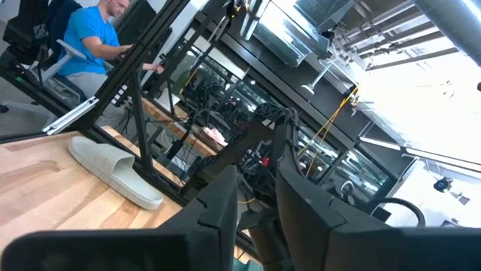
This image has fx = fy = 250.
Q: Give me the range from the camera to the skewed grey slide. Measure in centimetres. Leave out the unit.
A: 55.7
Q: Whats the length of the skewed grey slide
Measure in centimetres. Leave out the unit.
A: 26.4
